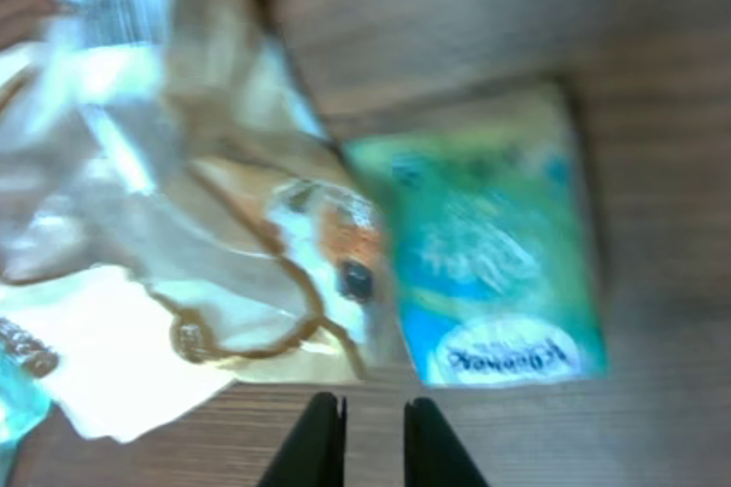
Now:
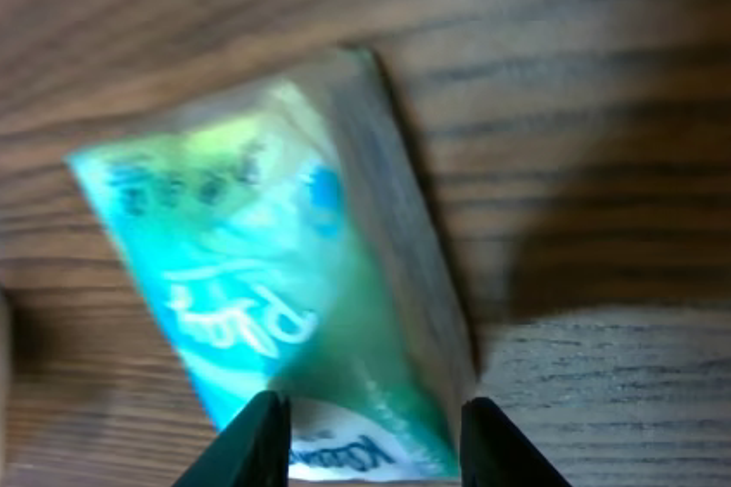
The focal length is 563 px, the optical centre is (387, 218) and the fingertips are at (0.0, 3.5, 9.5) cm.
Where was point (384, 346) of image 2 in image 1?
[578, 278]
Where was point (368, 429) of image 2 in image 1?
[554, 334]
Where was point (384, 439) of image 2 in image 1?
[564, 341]
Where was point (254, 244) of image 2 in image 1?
[507, 205]
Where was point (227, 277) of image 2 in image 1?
[480, 229]
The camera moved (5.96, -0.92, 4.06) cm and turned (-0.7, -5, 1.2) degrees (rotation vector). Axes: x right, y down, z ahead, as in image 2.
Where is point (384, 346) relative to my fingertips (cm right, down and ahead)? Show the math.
In image 1: (578, 278)
Lens distortion: small
Without the rotation = (578, 278) rotated by (0.7, 5, -1.2) degrees = (636, 268)
Parallax in x = 636 − 384 = 252 px
Pixels from centre = 636 − 387 = 249 px
Depth = (focal length × move right − pixels from centre × move ahead) / parallax = (563 × 5.96 − 249 × 4.06) / 252 = (3355.48 − 1010.94) / 252 = 2344.54 / 252 = 9.3 cm
Right of the camera = (x − centre x) × depth / focal length = (384 − 387) × 9.3 / 563 = 0.0 cm
Down from the camera = (y − centre y) × depth / focal length = (346 − 218) × 9.3 / 563 = 2.1 cm
From the fingertips = (right, down, depth) − fingertips = (0.0, 2.1, 9.3) − (0.0, 3.5, 9.5) = (0.0, -1.4, -0.2) cm
Between the fingers? maybe
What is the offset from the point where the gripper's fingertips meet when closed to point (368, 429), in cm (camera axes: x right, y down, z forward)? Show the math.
In image 1: (554, 334)
Lens distortion: small
Without the rotation = (554, 334) rotated by (0.7, 5, -1.2) degrees = (611, 326)
Parallax in x = 611 − 368 = 243 px
Pixels from centre = 611 − 387 = 224 px
Depth = (focal length × move right − pixels from centre × move ahead) / parallax = (563 × 5.96 − 224 × 4.06) / 243 = (3355.48 − 909.44) / 243 = 2446.04 / 243 = 10.1 cm
Right of the camera = (x − centre x) × depth / focal length = (368 − 387) × 10.1 / 563 = -0.3 cm
Down from the camera = (y − centre y) × depth / focal length = (429 − 218) × 10.1 / 563 = 3.8 cm
From the fingertips = (right, down, depth) − fingertips = (-0.3, 3.8, 10.1) − (0.0, 3.5, 9.5) = (-0.3, 0.3, 0.6) cm
Between the fingers? yes
